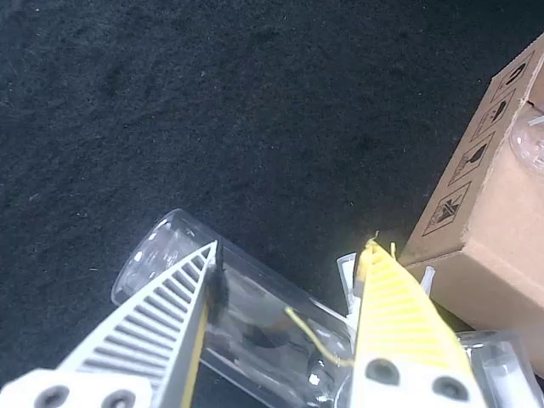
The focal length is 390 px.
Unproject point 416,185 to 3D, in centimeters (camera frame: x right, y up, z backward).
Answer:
(8.0, 0.6, -20.1)

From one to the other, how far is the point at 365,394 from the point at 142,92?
0.173 meters

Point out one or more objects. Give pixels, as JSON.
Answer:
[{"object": "clear bottle", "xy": [264, 320]}]

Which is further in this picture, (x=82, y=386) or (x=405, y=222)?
(x=405, y=222)

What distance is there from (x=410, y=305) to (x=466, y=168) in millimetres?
106

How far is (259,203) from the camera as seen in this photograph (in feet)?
0.604

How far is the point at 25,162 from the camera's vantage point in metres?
0.174

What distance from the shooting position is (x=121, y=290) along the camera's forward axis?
0.132 m

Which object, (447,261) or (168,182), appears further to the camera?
(168,182)

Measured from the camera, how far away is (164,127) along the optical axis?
0.627 feet

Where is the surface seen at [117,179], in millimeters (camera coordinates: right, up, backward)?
(-67, 8, -178)

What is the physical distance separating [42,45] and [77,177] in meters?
0.078

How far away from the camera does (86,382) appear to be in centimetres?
7.1

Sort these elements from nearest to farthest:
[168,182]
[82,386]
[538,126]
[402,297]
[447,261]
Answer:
[82,386] < [402,297] < [447,261] < [168,182] < [538,126]

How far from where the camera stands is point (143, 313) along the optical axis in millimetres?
95

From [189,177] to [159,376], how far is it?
11.6cm

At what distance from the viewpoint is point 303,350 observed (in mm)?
137

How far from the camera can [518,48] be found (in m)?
0.250
